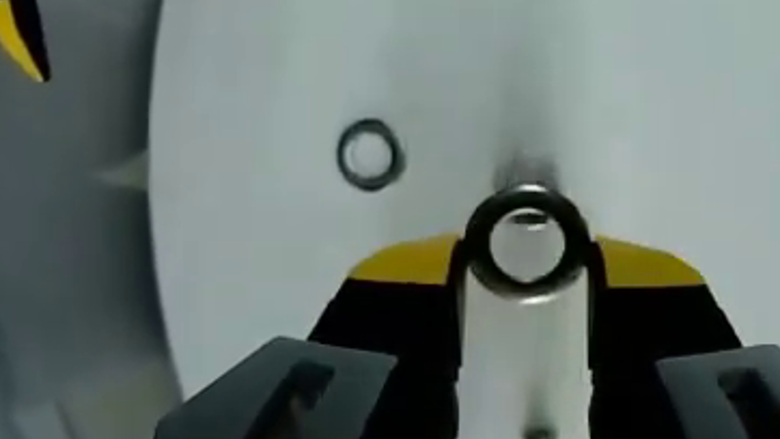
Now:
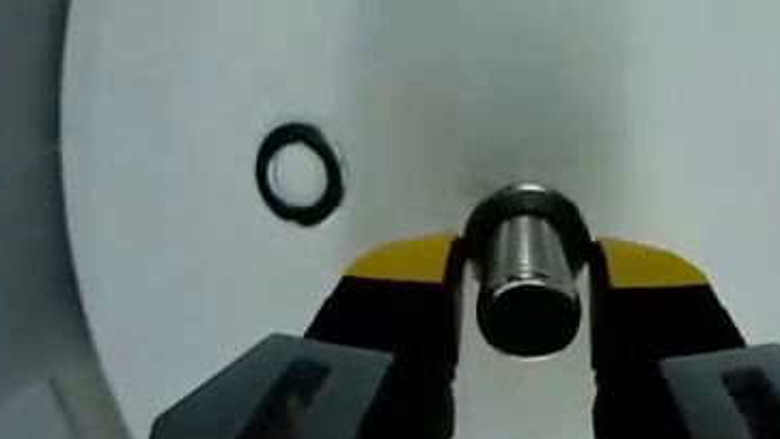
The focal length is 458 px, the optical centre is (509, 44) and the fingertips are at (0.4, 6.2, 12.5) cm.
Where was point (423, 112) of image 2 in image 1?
[459, 111]
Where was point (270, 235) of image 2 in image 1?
[341, 201]
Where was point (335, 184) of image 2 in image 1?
[397, 161]
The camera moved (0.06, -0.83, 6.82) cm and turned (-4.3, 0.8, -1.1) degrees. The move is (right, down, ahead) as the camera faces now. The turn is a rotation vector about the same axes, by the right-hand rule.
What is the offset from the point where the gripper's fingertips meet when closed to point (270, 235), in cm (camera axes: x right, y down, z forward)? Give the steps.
Match in image 1: (341, 201)
Lens distortion: too large to triangulate
Estimated depth ~ 13.3 cm
Right of the camera ~ -8.3 cm
Down from the camera ~ 6.6 cm
Offset = (right, down, depth) - fingertips = (-8.3, 6.6, 13.3) - (0.4, 6.2, 12.5) = (-8.7, 0.4, 0.8) cm
Between the fingers? no
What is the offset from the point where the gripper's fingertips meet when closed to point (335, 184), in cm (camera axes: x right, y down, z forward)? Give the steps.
Match in image 1: (397, 161)
Lens distortion: too large to triangulate
Estimated depth ~ 13.6 cm
Right of the camera ~ -5.6 cm
Down from the camera ~ 4.6 cm
Offset = (right, down, depth) - fingertips = (-5.6, 4.6, 13.6) - (0.4, 6.2, 12.5) = (-6.0, -1.6, 1.1) cm
Between the fingers? no
